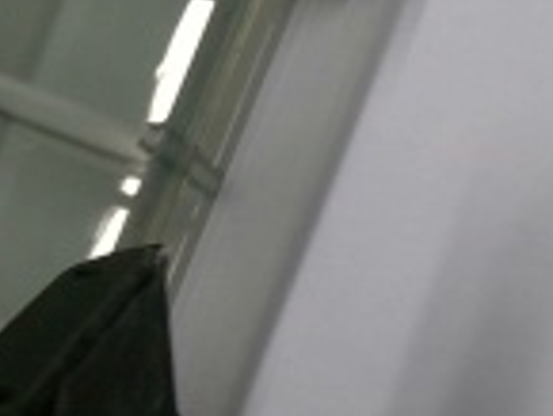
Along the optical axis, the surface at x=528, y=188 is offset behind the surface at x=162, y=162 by 26 mm.
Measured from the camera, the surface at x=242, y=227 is 168 mm away.
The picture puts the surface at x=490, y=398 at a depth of 153 mm.
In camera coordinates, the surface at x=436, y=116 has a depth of 165 mm.
